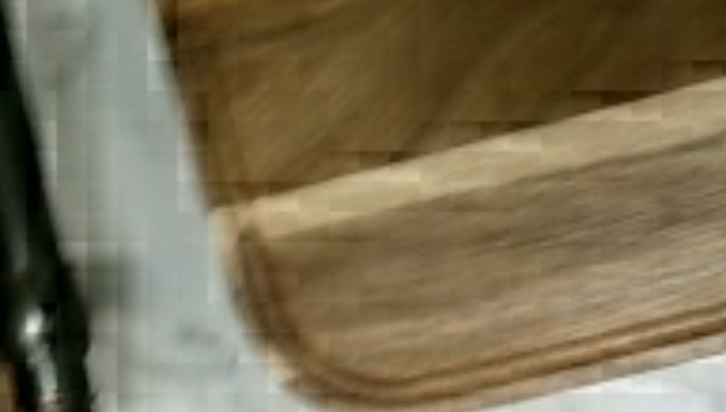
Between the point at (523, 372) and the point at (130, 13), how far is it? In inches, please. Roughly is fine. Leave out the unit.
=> 8
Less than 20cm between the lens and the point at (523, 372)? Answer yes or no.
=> No
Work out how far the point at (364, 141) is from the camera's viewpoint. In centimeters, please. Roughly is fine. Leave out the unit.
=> 41
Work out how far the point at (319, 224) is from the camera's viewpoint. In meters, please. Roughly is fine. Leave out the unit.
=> 0.41
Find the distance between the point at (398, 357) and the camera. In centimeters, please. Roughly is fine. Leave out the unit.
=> 40
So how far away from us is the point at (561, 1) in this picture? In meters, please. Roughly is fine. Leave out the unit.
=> 0.39
